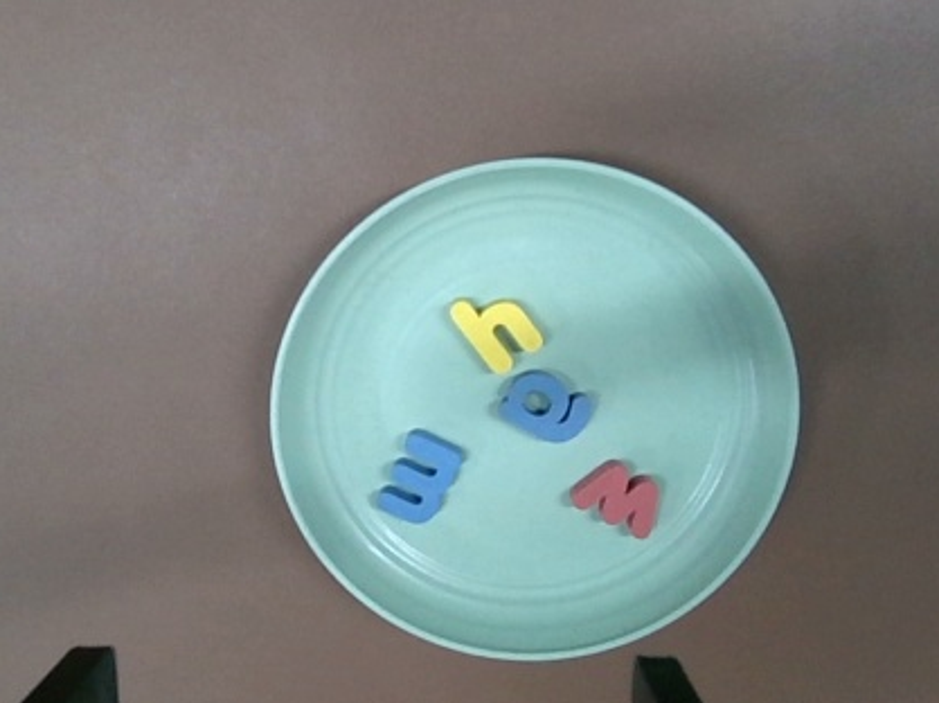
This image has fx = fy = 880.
Not the length, the width: how wide is the round pale mint-green plate at (658, 318), in m?
Answer: Somewhere near 0.198 m.
How far does the camera sit from the round pale mint-green plate at (658, 318), in m?
Answer: I'd say 0.339 m.
